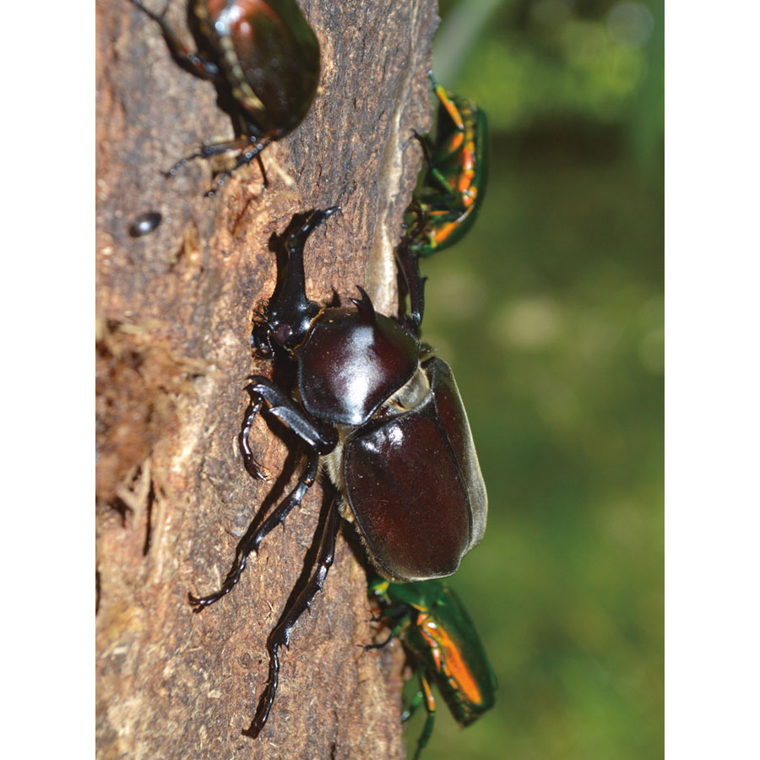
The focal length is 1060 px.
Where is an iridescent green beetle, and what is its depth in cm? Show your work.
Position in the image: (451, 173)
Edges: (434, 252), (464, 99)
Size in pixels = √((464 − 434)² + (252 − 99)²) = 156 px
True size ≈ 2.5 cm
Depth = focal length × true size ÷ size in pixels = 1060 × 2.5 ÷ 156 = 17.0 cm
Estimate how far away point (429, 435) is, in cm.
12.5
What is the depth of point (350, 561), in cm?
13.2
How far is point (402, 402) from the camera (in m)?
0.13
